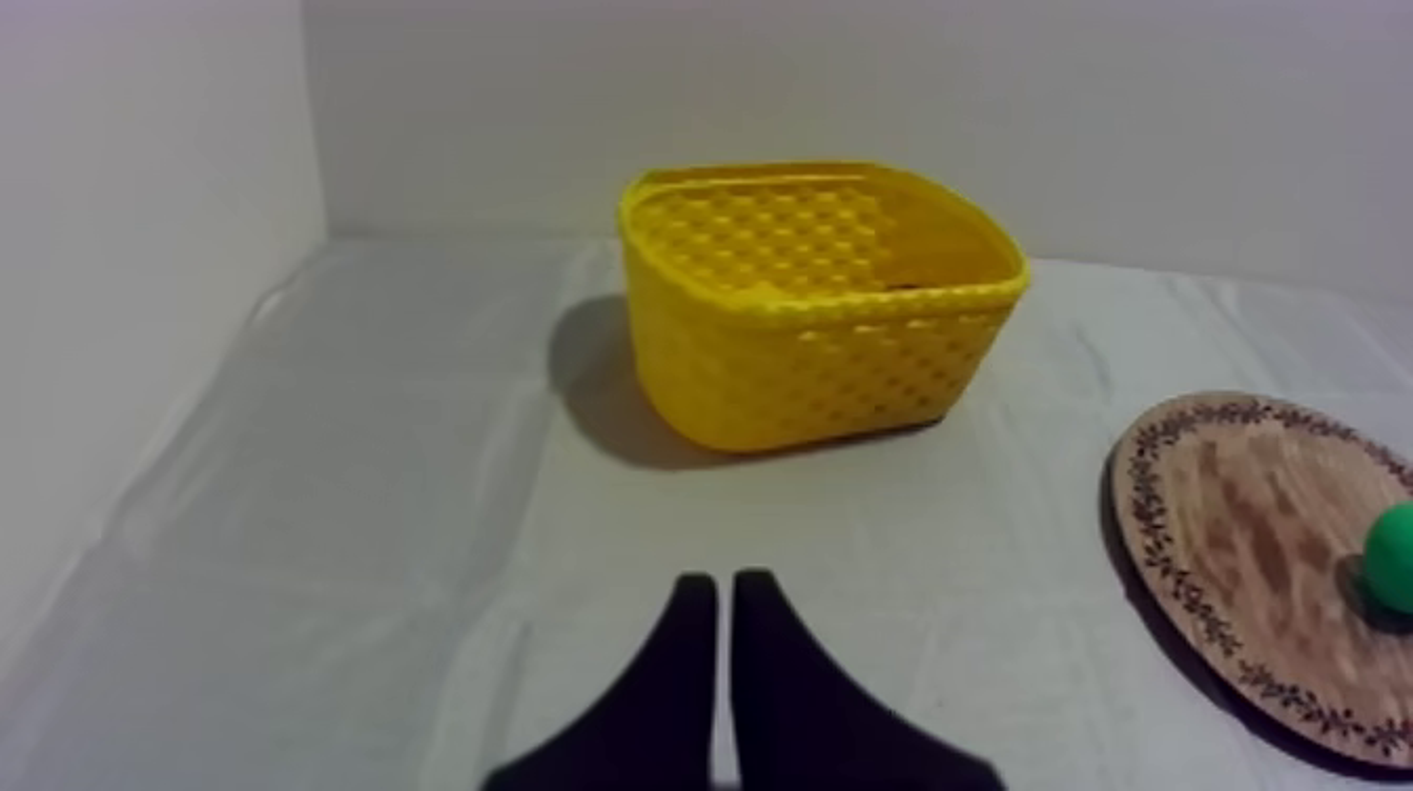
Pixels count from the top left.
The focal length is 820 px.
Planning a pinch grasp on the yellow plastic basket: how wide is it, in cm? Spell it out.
Twenty-one centimetres
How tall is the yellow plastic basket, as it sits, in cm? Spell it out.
Eleven centimetres
